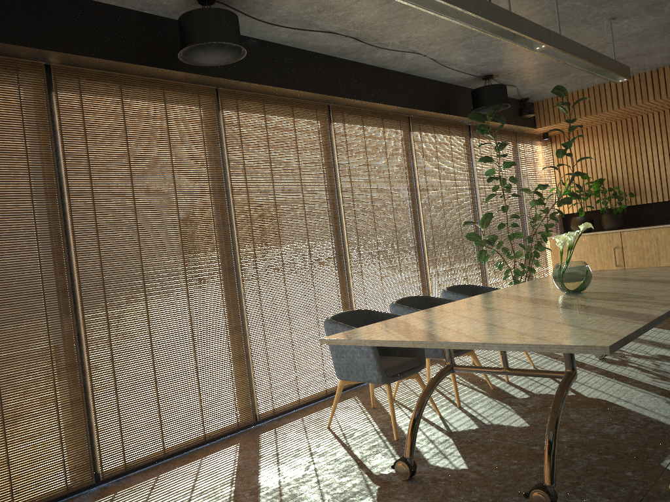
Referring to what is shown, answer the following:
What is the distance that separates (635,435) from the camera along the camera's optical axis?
12.9 ft

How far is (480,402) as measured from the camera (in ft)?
16.8

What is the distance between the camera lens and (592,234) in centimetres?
949

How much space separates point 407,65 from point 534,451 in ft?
14.7

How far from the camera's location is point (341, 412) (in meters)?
5.32

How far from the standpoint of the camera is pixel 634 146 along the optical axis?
31.2 ft

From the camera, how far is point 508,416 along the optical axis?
15.2 feet

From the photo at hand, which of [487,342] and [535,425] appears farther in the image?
[535,425]

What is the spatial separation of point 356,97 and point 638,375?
3913 millimetres

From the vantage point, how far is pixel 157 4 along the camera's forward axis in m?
4.39

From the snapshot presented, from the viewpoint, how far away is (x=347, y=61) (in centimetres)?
619

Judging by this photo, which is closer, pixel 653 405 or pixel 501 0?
pixel 653 405

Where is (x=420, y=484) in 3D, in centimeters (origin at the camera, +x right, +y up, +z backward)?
(52, -143, -356)

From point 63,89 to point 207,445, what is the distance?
301 cm

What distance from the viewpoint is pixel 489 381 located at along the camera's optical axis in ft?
18.0

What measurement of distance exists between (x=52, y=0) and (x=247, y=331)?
298cm

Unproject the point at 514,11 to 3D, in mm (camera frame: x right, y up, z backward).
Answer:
(1667, 2226, -5386)

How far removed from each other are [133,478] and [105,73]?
10.0 ft

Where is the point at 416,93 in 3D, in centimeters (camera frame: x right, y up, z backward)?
(99, 192, -707)

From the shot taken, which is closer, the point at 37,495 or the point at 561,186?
the point at 37,495

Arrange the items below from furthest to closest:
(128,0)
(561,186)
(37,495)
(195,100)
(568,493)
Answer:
(561,186) > (195,100) > (128,0) > (37,495) > (568,493)

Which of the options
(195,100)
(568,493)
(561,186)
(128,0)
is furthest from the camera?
(561,186)

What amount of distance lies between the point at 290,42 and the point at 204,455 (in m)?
3.76
